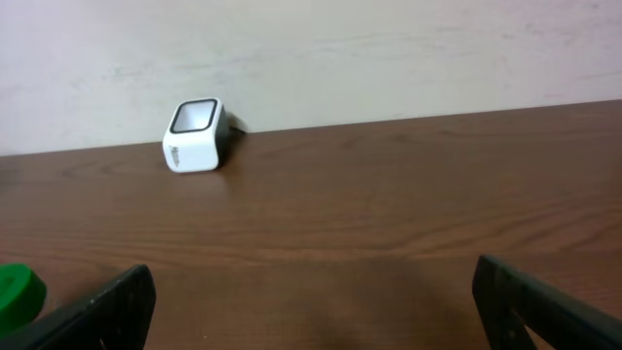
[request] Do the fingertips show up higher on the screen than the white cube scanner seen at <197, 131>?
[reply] no
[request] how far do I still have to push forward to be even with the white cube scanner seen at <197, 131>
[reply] approx. 39.2 cm
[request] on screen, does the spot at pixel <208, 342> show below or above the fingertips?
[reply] below
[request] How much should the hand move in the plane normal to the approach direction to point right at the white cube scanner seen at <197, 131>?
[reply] left 17.2 cm, then down 7.0 cm
